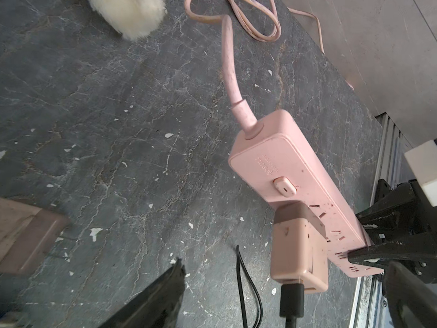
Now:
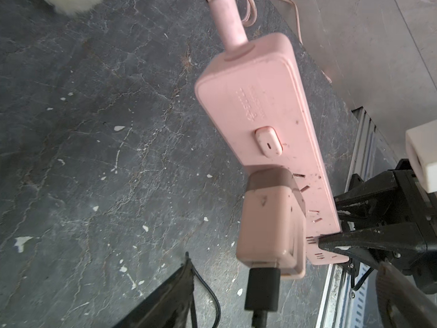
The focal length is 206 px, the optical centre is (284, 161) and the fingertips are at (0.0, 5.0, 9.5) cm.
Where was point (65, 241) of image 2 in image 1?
[127, 233]
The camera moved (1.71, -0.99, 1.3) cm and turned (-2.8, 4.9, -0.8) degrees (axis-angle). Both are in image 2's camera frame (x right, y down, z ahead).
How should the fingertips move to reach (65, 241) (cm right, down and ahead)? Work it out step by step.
Same point in image 1: (127, 233)
Lens distortion: small
Without the rotation = (127, 233) rotated by (2.8, -4.9, 0.8) degrees = (99, 224)
Disparity in x = 99 - 65 = 34 px
Pixels from centre = 99 - 284 = -185 px
Depth = (focal length · move right - pixels from centre · move ahead) / disparity = (206 · 1.71 - (-185) · 1.3) / 34 = (352.26 - (-240.5)) / 34 = 592.76 / 34 = 17.4 cm
Right of the camera ≈ -18.6 cm
Down from the camera ≈ 6.4 cm
Offset = (right, down, depth) - fingertips = (-18.6, 6.4, 17.4) - (0.0, 5.0, 9.5) = (-18.6, 1.4, 7.9) cm
Between the fingers? no
